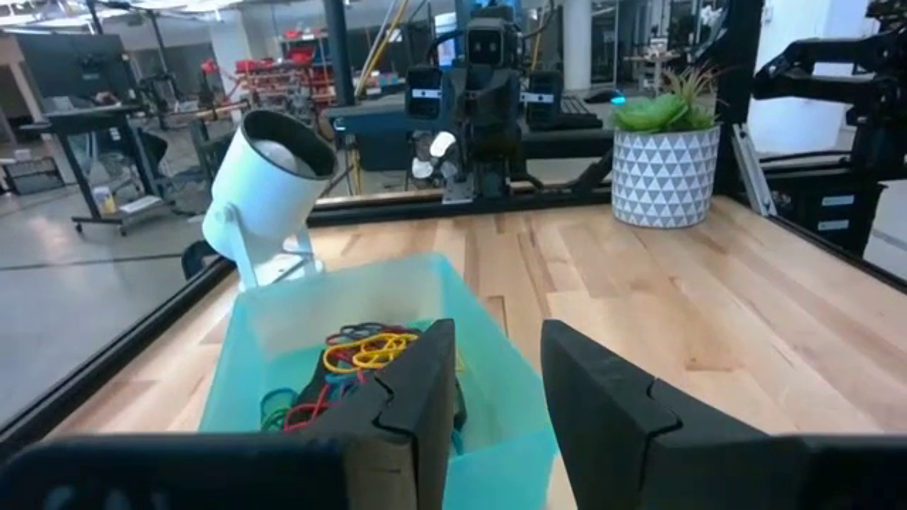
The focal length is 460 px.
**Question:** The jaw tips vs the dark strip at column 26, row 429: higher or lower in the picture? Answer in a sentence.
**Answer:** In the picture, the jaw tips appear higher than the dark strip at column 26, row 429.

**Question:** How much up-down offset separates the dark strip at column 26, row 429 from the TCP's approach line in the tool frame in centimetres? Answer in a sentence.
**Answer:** Move 17.9 centimetres down.

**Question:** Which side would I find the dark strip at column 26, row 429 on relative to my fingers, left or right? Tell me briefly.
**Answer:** Easy: left.

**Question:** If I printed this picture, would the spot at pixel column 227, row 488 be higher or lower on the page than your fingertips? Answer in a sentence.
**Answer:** The spot at pixel column 227, row 488 is lower in the picture.

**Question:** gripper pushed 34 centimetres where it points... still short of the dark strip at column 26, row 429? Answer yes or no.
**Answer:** no

